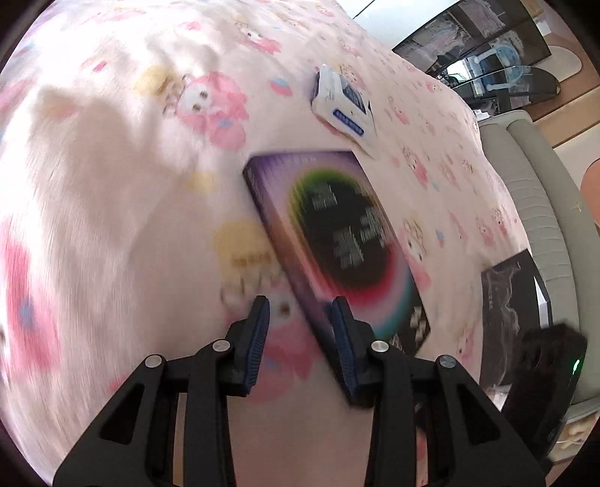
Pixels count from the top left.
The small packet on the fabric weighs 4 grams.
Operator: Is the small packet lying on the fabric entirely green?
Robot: No, the small packet is mainly white with a blue label.
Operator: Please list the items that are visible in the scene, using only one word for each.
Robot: Bedspread, box, packet, gripper, chair
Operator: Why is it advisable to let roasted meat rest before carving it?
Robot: Resting allows the meat to retain more of its juices when it is carved.
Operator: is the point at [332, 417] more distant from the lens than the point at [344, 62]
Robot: no
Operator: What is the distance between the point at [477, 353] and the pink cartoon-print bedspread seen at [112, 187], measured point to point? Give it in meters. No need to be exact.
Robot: 0.49 m
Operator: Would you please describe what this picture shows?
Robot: A black two-fingered gripper is positioned over a soft, pink cartoon-print fabric on which a dark box with a colourful ring design and a small white packet are lying.
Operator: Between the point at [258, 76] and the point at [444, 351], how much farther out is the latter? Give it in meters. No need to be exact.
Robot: 0.03 m
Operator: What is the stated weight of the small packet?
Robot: 4 grams
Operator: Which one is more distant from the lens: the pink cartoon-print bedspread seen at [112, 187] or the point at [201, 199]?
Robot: the point at [201, 199]
